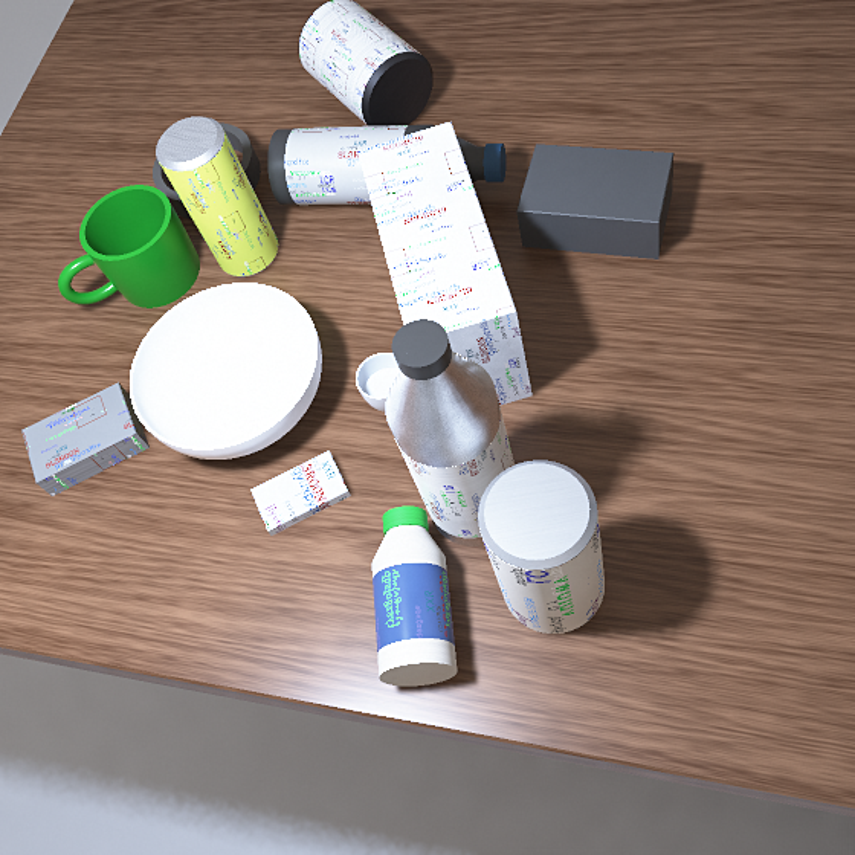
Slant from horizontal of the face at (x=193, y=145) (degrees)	0
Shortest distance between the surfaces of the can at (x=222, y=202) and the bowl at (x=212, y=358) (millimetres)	45
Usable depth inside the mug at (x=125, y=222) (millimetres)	61
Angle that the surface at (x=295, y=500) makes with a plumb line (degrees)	90
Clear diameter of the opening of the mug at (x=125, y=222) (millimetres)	68
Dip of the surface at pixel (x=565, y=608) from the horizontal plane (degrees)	90
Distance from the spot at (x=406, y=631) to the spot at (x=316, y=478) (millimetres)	154
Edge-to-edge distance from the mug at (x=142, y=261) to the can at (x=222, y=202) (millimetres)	15
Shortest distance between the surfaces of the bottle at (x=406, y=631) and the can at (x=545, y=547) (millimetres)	33
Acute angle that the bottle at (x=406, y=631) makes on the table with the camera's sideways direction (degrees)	85
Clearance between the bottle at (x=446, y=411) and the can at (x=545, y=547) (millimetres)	16
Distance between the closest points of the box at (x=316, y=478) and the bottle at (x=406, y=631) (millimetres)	45
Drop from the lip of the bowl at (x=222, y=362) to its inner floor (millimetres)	46
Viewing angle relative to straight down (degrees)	31
